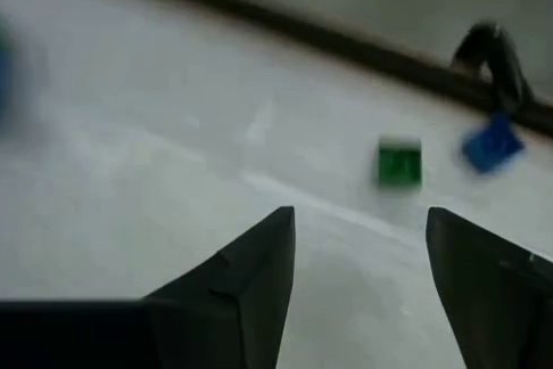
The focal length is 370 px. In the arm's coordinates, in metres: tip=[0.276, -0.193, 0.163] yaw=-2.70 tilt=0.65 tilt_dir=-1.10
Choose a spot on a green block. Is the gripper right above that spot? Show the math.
Green block: at (398, 163)
Where the gripper would land: (346, 257)
Error right in the image ≈ 0.040 m
Error up in the image ≈ 0.068 m
Image right, in the arm's axes = (cos(yaw), sin(yaw)) = (cos(-2.70), sin(-2.70)) = (-0.904, -0.427)
Image up, in the arm's axes = (-sin(yaw), cos(yaw)) = (0.427, -0.904)
Move = error right × image right + error up × image up = 0.040 × (-0.904, -0.427) + 0.068 × (0.427, -0.904) = (-0.007, -0.079) m
Goal = tip + move = (0.276, -0.193) + (-0.007, -0.079) = (0.269, -0.272) m
Distance to move = √((-0.007)² + (-0.079)²) = 0.079 m
Lined up (within 0.02 m)? 0.079 ≥ 0.02, so no
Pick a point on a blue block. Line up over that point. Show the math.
Blue block: at (489, 145)
Where the gripper would land: (346, 257)
Error right in the image ≈ 0.106 m
Error up in the image ≈ 0.079 m
Image right, in the arm's axes = (cos(yaw), sin(yaw)) = (cos(-2.70), sin(-2.70)) = (-0.904, -0.427)
Image up, in the arm's axes = (-sin(yaw), cos(yaw)) = (0.427, -0.904)
Move = error right × image right + error up × image up = 0.106 × (-0.904, -0.427) + 0.079 × (0.427, -0.904) = (-0.062, -0.117) m
Goal = tip + move = (0.276, -0.193) + (-0.062, -0.117) = (0.214, -0.310) m
Distance to move = √((-0.062)² + (-0.117)²) = 0.132 m
Lined up before the move (within 0.02 m)? 0.132 ≥ 0.02, so no
